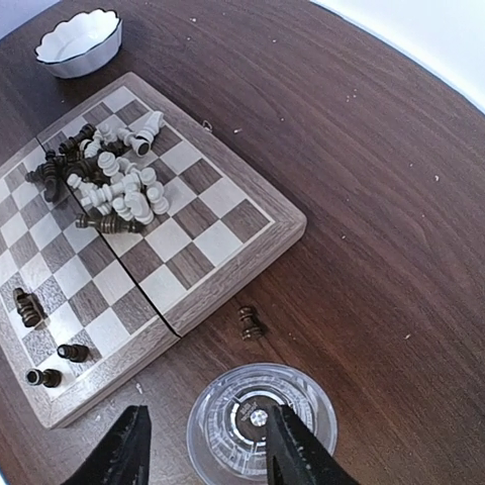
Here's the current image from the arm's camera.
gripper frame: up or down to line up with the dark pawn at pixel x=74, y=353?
Down

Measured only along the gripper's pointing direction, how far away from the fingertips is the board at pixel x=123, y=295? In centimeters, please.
About 17.1 cm

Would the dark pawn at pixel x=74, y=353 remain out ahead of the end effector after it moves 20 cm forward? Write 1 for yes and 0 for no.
0

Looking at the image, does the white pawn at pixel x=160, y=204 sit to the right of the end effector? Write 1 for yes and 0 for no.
0

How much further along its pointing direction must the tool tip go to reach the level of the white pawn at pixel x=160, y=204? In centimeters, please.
About 21.7 cm

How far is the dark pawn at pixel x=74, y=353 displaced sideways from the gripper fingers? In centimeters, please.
Left by 10.1 cm

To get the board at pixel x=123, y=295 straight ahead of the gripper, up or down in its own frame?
Down

